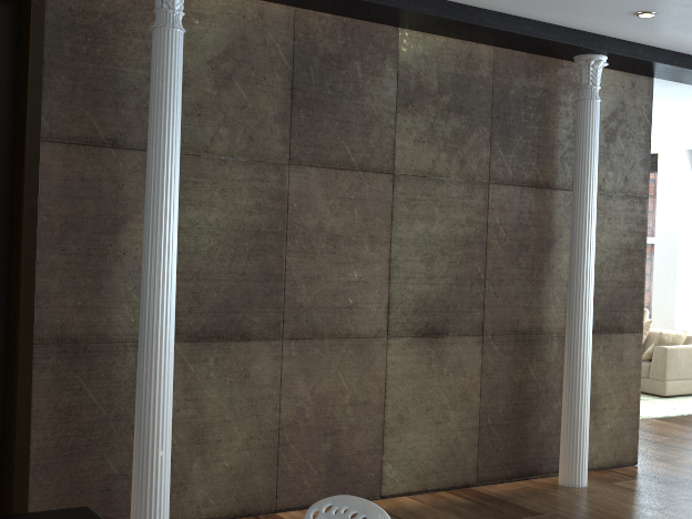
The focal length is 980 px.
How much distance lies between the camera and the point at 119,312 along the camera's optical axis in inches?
204

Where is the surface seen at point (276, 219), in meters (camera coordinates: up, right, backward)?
(0.23, -0.39, -5.63)

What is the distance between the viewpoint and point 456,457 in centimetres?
635

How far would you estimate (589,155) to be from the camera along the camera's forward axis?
6482 millimetres

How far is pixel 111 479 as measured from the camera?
519 cm

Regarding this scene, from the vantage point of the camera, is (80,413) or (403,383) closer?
(80,413)

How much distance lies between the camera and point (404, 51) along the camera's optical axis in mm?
6046

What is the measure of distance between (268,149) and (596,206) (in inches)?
92.0

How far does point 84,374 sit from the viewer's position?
5.11m

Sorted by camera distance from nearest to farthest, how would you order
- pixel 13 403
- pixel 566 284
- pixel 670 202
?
pixel 13 403, pixel 566 284, pixel 670 202

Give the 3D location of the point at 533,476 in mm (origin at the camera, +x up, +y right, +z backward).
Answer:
(-1494, 1294, -6699)

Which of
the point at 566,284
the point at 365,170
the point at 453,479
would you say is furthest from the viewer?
the point at 566,284

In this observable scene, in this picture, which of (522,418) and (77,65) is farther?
(522,418)

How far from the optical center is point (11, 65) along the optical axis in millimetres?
5114

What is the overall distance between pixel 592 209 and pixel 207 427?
114 inches

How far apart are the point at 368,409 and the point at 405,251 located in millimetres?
999

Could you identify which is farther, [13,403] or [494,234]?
[494,234]

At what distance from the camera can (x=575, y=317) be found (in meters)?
6.50

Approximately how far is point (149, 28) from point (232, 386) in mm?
1977

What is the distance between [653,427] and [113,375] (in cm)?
557

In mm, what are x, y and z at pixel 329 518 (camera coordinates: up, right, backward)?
(-728, -44, -2773)

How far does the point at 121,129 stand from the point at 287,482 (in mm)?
2199

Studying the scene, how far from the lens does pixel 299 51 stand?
5679mm
